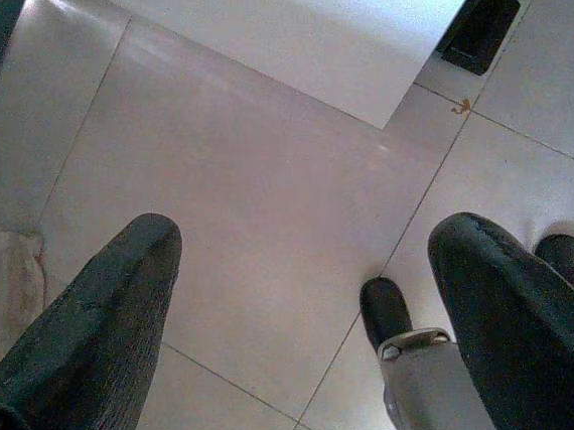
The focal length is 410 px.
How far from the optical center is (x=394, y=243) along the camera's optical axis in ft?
2.024

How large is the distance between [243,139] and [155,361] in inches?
22.54

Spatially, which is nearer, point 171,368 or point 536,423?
point 536,423

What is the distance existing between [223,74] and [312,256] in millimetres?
320

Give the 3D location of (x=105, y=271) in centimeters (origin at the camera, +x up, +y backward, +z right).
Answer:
(-1.0, -7.3, -3.3)

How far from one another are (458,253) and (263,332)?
23.14 inches

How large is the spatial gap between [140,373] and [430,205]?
587 millimetres

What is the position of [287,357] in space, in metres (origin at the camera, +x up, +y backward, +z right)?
(-0.226, -0.642, 0.001)

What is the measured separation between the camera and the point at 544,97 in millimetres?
580

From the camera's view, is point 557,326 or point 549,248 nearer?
point 557,326

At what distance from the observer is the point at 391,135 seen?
60.8 centimetres

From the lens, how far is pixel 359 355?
2.062ft

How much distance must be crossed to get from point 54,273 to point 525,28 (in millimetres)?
832

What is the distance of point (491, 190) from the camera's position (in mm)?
599

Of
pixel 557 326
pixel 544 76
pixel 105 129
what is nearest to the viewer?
pixel 557 326

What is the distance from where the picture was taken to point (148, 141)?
0.673 m

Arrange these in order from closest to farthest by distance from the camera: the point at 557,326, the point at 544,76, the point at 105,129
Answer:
the point at 557,326, the point at 544,76, the point at 105,129

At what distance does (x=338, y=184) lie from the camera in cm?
62.4

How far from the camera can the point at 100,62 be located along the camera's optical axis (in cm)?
68.5

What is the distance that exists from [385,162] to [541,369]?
56.8 cm

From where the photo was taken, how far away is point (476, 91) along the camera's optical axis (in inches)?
23.41

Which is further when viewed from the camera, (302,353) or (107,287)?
(302,353)

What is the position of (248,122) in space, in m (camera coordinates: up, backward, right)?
(0.145, -0.640, -0.061)
